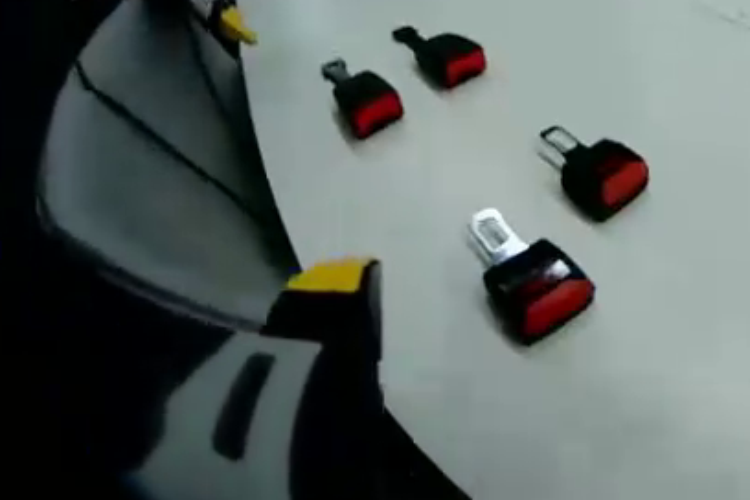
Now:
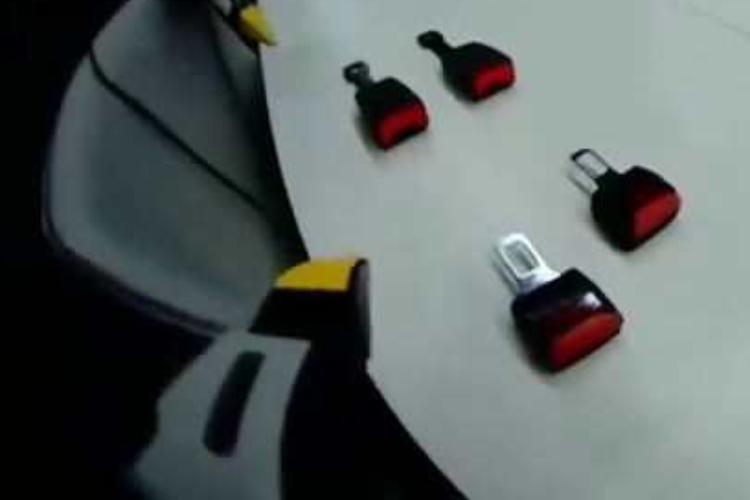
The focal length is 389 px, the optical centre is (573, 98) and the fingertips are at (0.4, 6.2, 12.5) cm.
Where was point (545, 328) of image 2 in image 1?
[516, 298]
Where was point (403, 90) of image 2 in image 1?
[379, 83]
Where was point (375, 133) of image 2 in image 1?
[353, 124]
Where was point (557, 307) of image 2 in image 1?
[528, 277]
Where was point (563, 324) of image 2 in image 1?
[534, 293]
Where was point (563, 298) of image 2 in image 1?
[533, 268]
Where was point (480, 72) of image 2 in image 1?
[452, 61]
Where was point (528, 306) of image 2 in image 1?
[500, 277]
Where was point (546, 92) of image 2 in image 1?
[518, 77]
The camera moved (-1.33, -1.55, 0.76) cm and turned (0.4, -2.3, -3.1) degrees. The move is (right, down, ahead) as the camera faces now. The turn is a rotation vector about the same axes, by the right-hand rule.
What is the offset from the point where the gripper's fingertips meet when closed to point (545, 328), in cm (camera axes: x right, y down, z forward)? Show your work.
Match in image 1: (516, 298)
Lens distortion: too large to triangulate
Depth ≈ 17.7 cm
Right of the camera ≈ -1.5 cm
Down from the camera ≈ 11.9 cm
Offset = (right, down, depth) − fingertips = (-1.5, 11.9, 17.7) − (0.4, 6.2, 12.5) = (-1.9, 5.7, 5.2) cm
Between the fingers? no
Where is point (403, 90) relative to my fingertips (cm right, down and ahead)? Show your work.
Match in image 1: (379, 83)
Lens distortion: too large to triangulate
Depth ≈ 31.8 cm
Right of the camera ≈ -14.9 cm
Down from the camera ≈ -0.7 cm
Offset = (right, down, depth) − fingertips = (-14.9, -0.7, 31.8) − (0.4, 6.2, 12.5) = (-15.3, -6.9, 19.3) cm
Between the fingers? no
